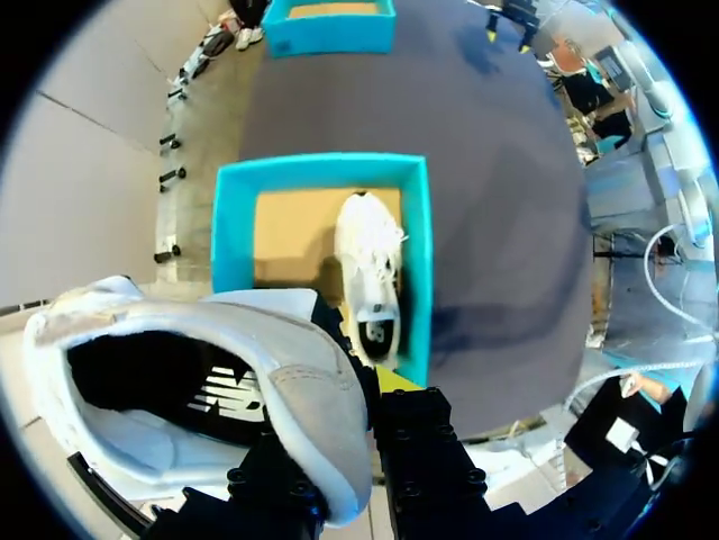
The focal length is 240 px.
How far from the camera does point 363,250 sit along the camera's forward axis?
345 mm

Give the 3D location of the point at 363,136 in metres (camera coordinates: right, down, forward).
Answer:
(0.012, -0.282, 0.425)

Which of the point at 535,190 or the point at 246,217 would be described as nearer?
the point at 246,217

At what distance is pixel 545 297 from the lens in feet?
1.508

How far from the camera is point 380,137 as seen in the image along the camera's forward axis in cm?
42.6

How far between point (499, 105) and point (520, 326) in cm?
57.9

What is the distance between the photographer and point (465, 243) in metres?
0.444

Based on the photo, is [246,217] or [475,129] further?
[475,129]

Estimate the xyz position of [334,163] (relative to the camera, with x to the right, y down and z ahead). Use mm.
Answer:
(-33, -155, 303)

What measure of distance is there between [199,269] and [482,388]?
4.737ft

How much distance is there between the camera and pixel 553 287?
18.06 inches

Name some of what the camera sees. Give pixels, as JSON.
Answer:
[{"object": "white shoe", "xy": [203, 384]}]

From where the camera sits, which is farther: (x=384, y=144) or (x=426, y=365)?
(x=384, y=144)

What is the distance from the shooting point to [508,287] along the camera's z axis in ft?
1.487

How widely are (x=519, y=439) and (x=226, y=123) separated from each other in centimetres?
313.0

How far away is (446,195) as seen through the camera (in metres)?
0.437

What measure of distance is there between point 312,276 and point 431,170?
0.317 metres

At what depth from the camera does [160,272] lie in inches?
45.35
